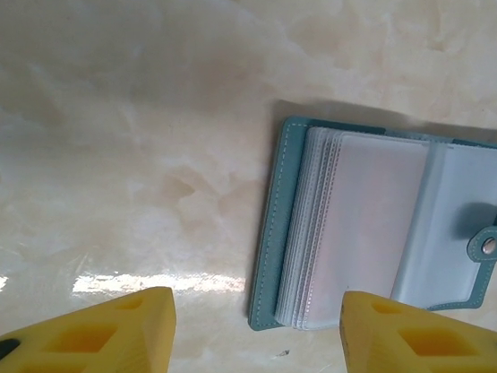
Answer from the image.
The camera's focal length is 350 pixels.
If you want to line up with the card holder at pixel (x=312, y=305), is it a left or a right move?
right
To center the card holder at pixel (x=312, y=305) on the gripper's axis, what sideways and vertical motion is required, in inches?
right 1.0 in and down 2.1 in
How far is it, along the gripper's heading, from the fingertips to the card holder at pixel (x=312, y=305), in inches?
~2.1 in
